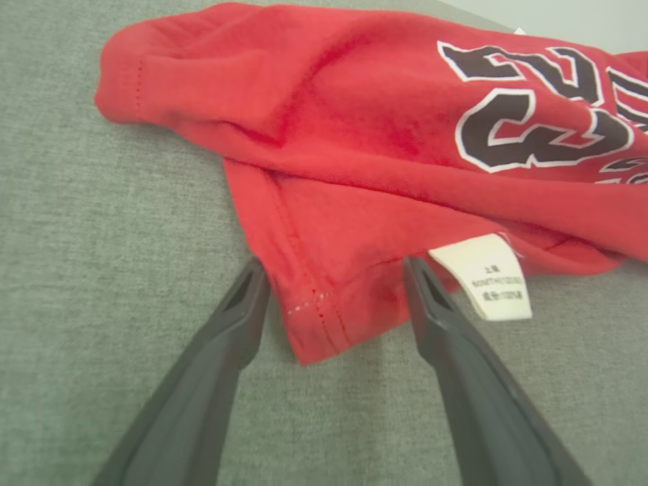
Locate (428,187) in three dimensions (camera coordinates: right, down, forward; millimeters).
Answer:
(40, -21, 124)

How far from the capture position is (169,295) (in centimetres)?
9.9

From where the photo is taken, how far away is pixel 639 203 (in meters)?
0.14

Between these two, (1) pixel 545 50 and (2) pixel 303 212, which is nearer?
(2) pixel 303 212

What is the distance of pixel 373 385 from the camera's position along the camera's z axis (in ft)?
0.35

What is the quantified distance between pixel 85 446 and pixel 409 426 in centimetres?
9.6

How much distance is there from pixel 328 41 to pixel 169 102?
0.202 ft

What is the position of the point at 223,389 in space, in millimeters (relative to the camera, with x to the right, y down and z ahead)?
(-22, 32, 68)

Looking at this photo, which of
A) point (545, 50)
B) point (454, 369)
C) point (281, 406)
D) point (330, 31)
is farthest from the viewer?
point (545, 50)

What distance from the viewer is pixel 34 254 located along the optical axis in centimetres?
9.2

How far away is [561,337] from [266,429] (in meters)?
0.14

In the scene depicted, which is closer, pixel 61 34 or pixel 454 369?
pixel 454 369

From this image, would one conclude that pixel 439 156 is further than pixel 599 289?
No

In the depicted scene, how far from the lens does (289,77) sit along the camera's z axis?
0.382 ft

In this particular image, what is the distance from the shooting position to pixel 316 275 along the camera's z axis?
4.03 inches

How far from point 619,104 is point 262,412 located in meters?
0.23

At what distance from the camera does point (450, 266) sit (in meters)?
0.10

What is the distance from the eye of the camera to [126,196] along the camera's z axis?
10.7 centimetres

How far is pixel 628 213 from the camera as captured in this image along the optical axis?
14.2 centimetres

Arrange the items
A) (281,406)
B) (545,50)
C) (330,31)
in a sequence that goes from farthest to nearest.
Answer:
1. (545,50)
2. (330,31)
3. (281,406)

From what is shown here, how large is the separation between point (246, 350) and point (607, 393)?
6.64 inches

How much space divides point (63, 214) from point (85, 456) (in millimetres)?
70

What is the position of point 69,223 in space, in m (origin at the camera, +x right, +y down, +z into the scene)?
(-0.078, -0.006, 0.098)
